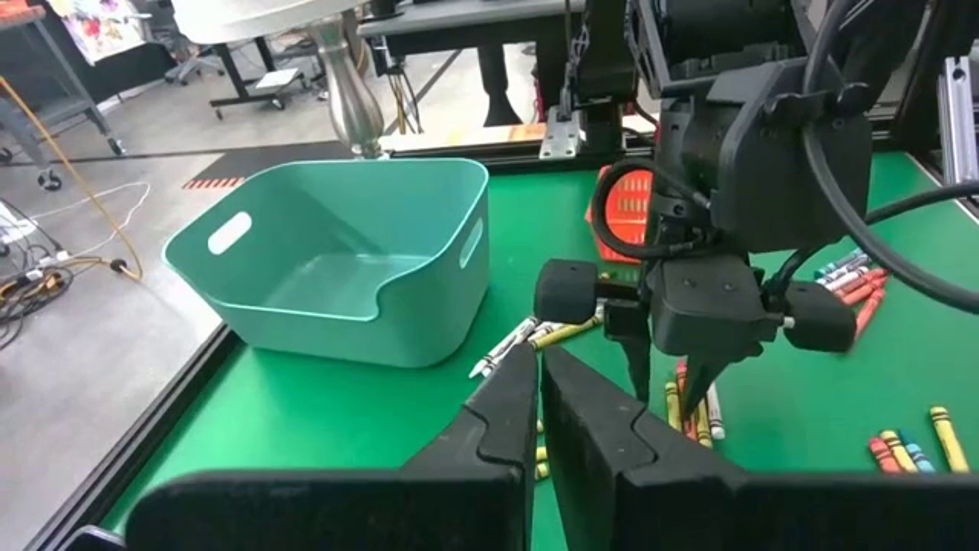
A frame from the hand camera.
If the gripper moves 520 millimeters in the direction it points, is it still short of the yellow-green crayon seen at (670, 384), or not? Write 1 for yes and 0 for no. 0
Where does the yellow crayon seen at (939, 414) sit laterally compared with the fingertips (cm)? To line the gripper up with the yellow crayon seen at (939, 414), it needs to move 28.0 centimeters right.
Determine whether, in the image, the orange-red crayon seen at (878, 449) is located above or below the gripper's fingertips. In the image, the orange-red crayon seen at (878, 449) is below the gripper's fingertips.
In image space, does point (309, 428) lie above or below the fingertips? In the picture, point (309, 428) is below the fingertips.
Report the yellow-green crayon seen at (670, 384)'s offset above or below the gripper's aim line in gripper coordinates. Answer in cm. In the tool frame, the vertical correction needed to align with the yellow-green crayon seen at (670, 384) is 14.8 centimeters down.
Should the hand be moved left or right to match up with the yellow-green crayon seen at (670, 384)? The yellow-green crayon seen at (670, 384) is positioned to the gripper's right.
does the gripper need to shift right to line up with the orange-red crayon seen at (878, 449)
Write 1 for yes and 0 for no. 1
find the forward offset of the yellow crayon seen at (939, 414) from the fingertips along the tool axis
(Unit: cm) The forward distance from the fingertips along the gripper's pointing direction to the yellow crayon seen at (939, 414) is 17.6 centimeters.
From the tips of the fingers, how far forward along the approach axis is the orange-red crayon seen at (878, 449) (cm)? The axial distance from the jaws to the orange-red crayon seen at (878, 449) is 16.0 centimeters.
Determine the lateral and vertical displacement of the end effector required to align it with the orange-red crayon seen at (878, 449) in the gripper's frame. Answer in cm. The sideways and vertical offset from the gripper's axis to the orange-red crayon seen at (878, 449) is 23.3 centimeters right and 15.1 centimeters down.
